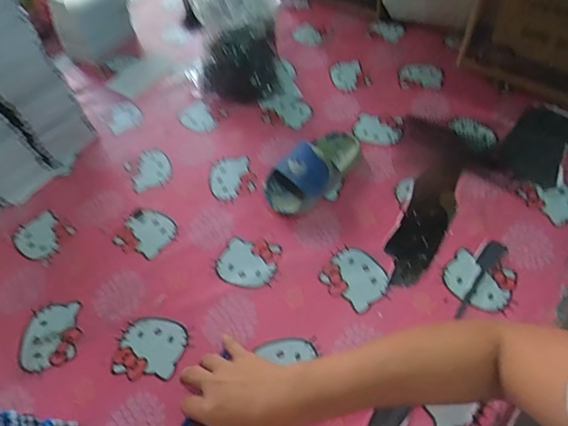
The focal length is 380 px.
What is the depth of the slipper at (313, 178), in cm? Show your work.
Opposite edges: (271, 206), (353, 136)
True span parallel to the image plane ≈ 16.0 cm
Span in the image = √((353 − 271)² + (206 − 136)²) = 108 px
Distance from the camera = focal length × true span ÷ span in the image = 380 × 16.0 ÷ 108 = 56.3 cm
